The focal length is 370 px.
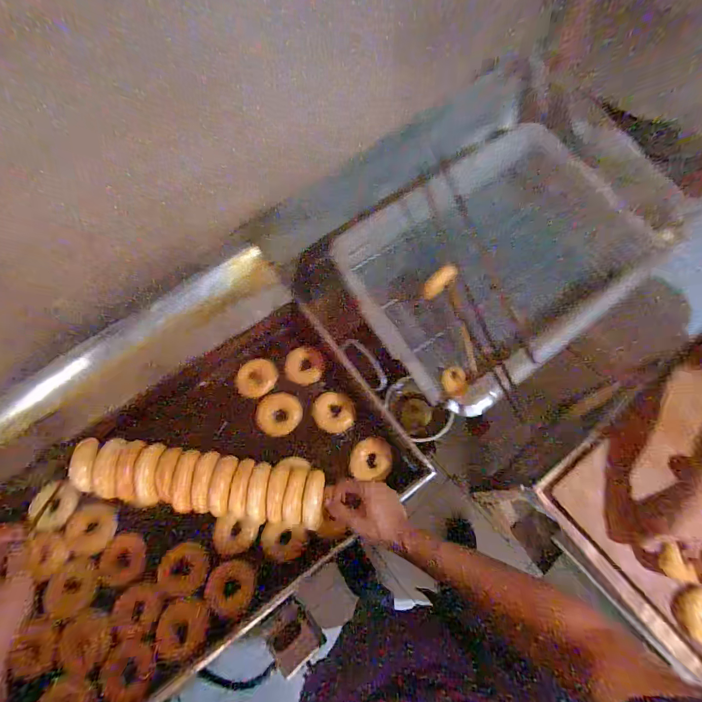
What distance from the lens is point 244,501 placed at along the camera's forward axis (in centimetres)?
59.1

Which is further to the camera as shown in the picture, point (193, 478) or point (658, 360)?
point (658, 360)

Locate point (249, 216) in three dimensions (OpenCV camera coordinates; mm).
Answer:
(-210, -279, 763)

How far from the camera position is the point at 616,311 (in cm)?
75.9

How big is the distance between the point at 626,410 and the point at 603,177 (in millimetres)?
491

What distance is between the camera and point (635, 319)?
745 mm

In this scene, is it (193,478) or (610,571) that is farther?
(610,571)

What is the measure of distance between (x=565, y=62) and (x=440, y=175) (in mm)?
316

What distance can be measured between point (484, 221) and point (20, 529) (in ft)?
3.114

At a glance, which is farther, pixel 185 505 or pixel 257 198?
pixel 257 198

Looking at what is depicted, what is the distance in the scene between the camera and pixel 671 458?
0.704 metres

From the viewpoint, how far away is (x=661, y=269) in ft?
2.287

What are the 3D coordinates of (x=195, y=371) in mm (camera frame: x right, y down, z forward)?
(-321, 43, 764)

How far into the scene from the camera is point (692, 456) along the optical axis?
67.4 cm

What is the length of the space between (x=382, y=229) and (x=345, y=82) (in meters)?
0.305

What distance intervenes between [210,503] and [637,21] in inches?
44.78

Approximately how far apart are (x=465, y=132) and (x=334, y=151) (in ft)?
0.975

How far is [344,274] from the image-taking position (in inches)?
34.31

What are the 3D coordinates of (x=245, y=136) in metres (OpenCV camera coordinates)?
(-0.200, -0.407, 0.701)

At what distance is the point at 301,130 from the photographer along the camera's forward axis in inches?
30.33

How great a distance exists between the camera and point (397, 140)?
84.5cm
